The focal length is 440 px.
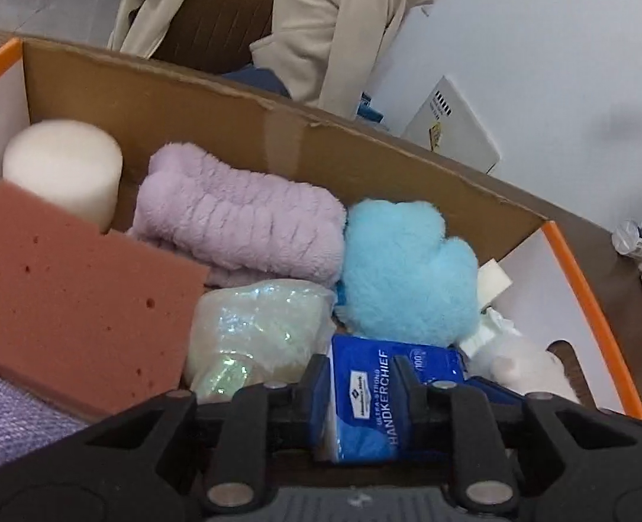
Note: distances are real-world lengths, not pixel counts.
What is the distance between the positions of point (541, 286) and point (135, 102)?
0.256 metres

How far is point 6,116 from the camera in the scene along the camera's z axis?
15.1 centimetres

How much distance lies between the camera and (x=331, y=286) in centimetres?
20.7

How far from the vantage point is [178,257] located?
166mm

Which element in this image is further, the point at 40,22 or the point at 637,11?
the point at 40,22

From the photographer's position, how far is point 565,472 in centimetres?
5.9

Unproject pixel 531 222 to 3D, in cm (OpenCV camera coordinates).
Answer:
(13.9, -2.5, 26.9)

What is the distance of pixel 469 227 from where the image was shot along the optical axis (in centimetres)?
26.6

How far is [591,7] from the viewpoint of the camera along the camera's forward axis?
731 mm

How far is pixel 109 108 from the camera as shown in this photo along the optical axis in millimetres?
186

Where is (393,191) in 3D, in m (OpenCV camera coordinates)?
(0.040, -0.039, 0.241)

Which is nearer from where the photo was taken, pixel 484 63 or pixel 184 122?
pixel 184 122

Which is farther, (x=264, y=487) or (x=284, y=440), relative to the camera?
(x=284, y=440)

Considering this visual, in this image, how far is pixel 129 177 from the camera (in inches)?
8.31

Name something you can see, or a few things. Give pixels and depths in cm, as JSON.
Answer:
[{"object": "small white bottle", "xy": [639, 241], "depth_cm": 48.3}, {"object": "iridescent pouch", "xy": [252, 330], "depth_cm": 15.6}, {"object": "lilac fluffy towel", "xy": [240, 218], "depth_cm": 18.6}, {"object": "pink sponge", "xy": [63, 300], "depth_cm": 13.2}, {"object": "light-blue plush", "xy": [400, 271], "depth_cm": 21.6}, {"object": "orange-rimmed cardboard box", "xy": [270, 111], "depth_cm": 20.2}]

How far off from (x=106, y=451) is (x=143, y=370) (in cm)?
6.6

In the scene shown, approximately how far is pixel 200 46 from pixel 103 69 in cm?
66.1

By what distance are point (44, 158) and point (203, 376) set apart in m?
0.121
